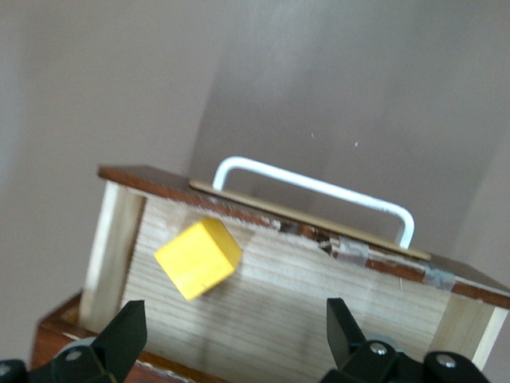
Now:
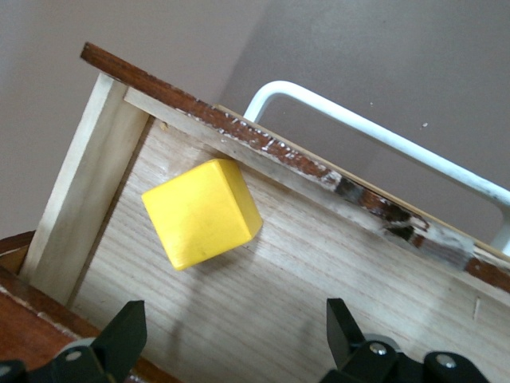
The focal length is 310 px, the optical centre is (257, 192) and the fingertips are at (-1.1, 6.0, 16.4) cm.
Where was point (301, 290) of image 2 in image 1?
[279, 294]
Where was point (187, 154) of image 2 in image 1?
[178, 212]
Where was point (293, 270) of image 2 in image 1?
[271, 280]
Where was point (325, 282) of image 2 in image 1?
[295, 284]
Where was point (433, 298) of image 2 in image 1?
[371, 281]
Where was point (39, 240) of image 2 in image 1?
[87, 299]
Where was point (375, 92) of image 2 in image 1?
[313, 125]
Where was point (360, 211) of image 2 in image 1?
[302, 237]
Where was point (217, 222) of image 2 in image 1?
[209, 263]
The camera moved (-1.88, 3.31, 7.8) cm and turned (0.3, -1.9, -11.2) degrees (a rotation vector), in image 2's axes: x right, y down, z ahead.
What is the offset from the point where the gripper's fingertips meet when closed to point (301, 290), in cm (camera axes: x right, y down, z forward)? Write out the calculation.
Match in image 1: (279, 294)
Lens distortion: small
Without the rotation = (279, 294) rotated by (-0.3, 1.9, 11.2) degrees = (269, 299)
Parallax in x = 269 - 301 = -32 px
Pixels from centre = 269 - 257 = 12 px
Depth = (focal length * move right - pixels from centre * move ahead) / parallax = (310 * (-1.88) - 12 * 7.8) / (-32) = (-582.8 - 93.6) / (-32) = -676.4 / (-32) = 21.1 cm
Right of the camera = (x - centre x) * depth / focal length = (301 - 257) * 21.1 / 310 = 3.0 cm
Down from the camera = (y - centre y) * depth / focal length = (290 - 192) * 21.1 / 310 = 6.7 cm
From the fingertips = (right, down, depth) - fingertips = (3.0, 6.7, 21.1) - (-1.1, 6.0, 16.4) = (4.1, 0.7, 4.7) cm
Between the fingers? no
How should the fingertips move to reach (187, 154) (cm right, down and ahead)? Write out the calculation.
Match in image 1: (178, 212)
Lens distortion: small
Without the rotation = (178, 212) rotated by (-0.3, 1.9, 11.2) degrees = (186, 199)
Parallax in y = 199 - 154 = 45 px
Pixels from centre = 199 - 192 = 7 px
Depth = (focal length * move down - pixels from centre * move ahead) / parallax = (310 * 3.31 - 7 * 7.8) / 45 = (1026.1 - 54.6) / 45 = 971.5 / 45 = 21.6 cm
Right of the camera = (x - centre x) * depth / focal length = (187 - 257) * 21.6 / 310 = -4.9 cm
Down from the camera = (y - centre y) * depth / focal length = (154 - 192) * 21.6 / 310 = -2.6 cm
From the fingertips = (right, down, depth) - fingertips = (-4.9, -2.6, 21.6) - (-1.1, 6.0, 16.4) = (-3.8, -8.6, 5.2) cm
Between the fingers? no
